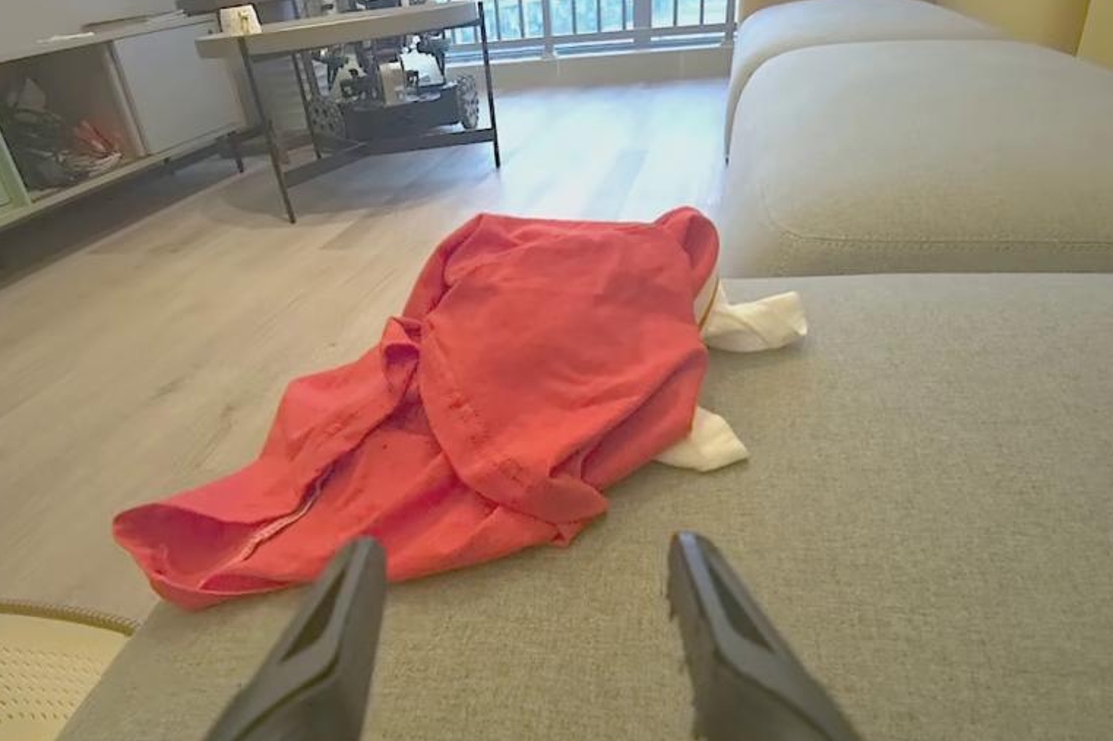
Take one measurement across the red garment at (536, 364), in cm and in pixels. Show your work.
Actual size ≈ 25.3 cm
Endpoints: (273, 588), (707, 220)
Size in the image = √((707 - 273)² + (588 - 220)²) = 569 px
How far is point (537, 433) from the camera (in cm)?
27.3
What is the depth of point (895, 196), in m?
0.620
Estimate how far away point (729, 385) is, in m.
0.333
